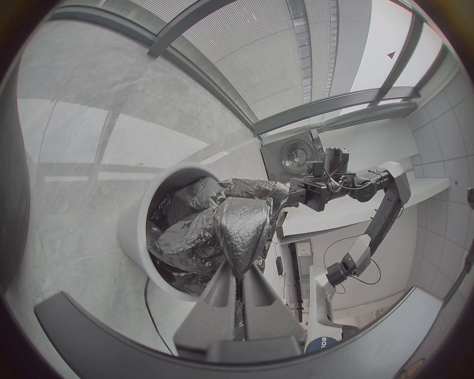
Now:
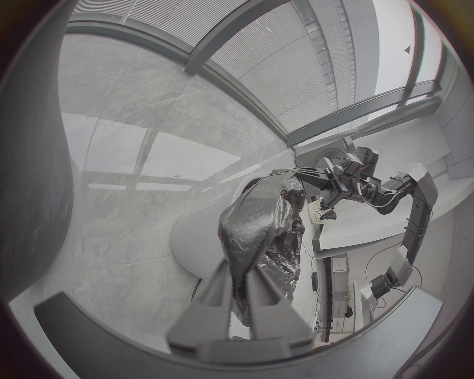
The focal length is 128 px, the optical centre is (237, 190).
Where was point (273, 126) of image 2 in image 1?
[240, 114]
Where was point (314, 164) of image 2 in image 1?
[279, 154]
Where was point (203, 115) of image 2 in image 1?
[159, 100]
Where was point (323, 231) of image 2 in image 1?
[286, 218]
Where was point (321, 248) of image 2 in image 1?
[285, 234]
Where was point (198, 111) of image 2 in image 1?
[155, 96]
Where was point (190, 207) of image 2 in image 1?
[139, 198]
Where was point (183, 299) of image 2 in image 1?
[137, 291]
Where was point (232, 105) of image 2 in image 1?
[196, 90]
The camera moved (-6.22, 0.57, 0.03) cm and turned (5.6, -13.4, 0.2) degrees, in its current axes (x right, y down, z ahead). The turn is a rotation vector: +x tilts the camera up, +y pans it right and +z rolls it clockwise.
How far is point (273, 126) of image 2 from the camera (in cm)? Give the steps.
Same point in image 1: (240, 114)
Lens distortion: too large to triangulate
Depth ~ 126.8 cm
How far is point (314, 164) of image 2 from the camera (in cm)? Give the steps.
Same point in image 1: (279, 154)
Lens distortion: too large to triangulate
Depth ~ 150.5 cm
